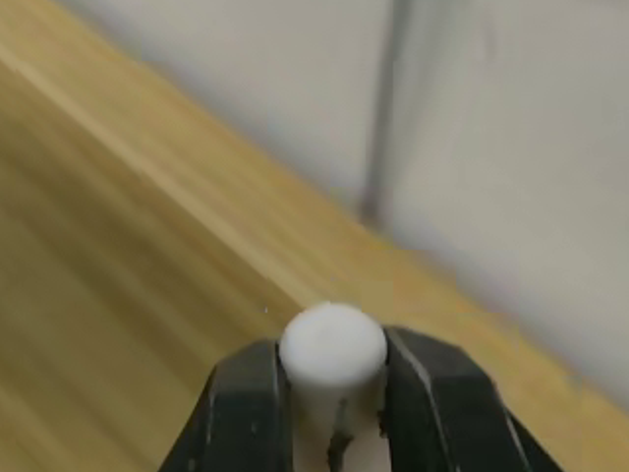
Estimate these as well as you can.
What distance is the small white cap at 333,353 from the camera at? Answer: 91 millimetres
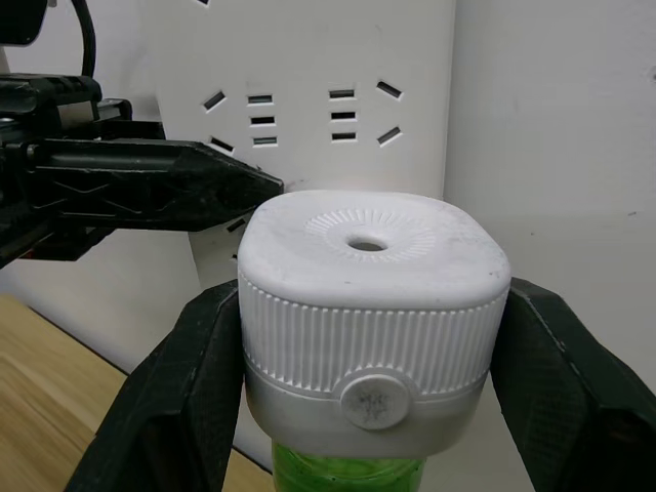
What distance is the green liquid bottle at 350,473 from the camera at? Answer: 92 millimetres
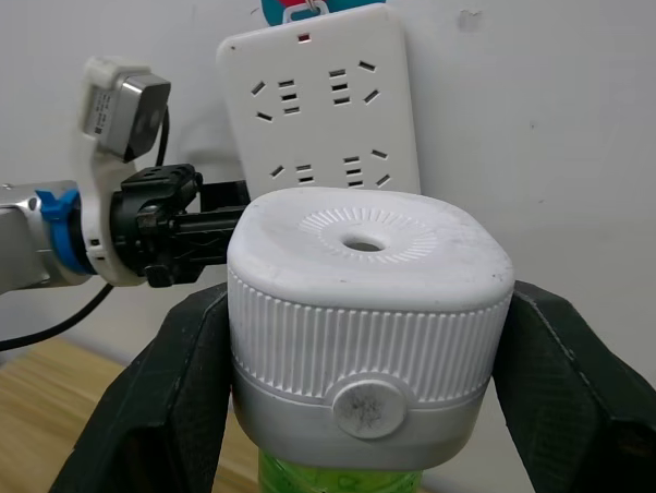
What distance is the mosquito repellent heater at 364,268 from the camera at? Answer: 73 millimetres
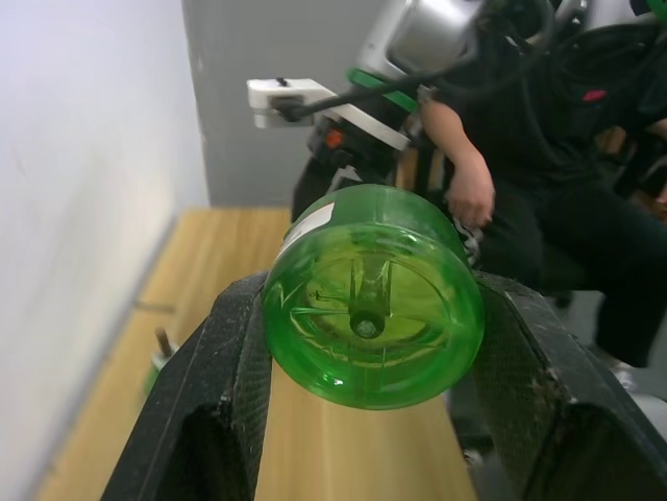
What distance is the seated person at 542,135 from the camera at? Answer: 926 millimetres
